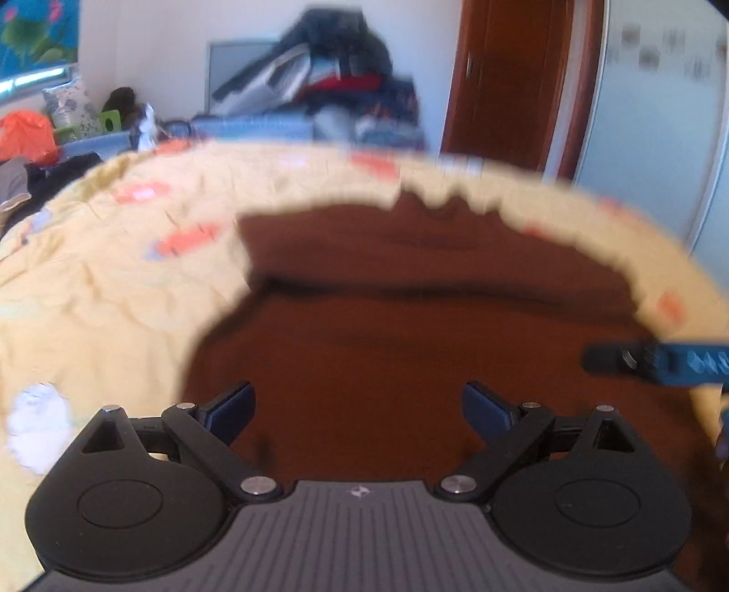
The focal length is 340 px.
In terms of distance to the camera, between the surface at (552, 155) and the dark brown knitted garment at (410, 328) the larger belongs to the surface at (552, 155).
The picture puts the reddish-brown wooden door at (515, 78) at a depth of 1888 millimeters.
Relative to the camera, the surface at (449, 217) sits at a depth of 391 millimeters.
From the camera, the surface at (457, 236) is more distant than the surface at (103, 316) by 139 millimeters.
When the surface at (377, 59) and the surface at (305, 195) are compared by camera distance, the farther is the surface at (377, 59).
The surface at (372, 35) appears at a camera distance of 1642 millimeters.
Taking depth into account, the surface at (377, 59) and the reddish-brown wooden door at (515, 78) are 1123 millimeters apart.
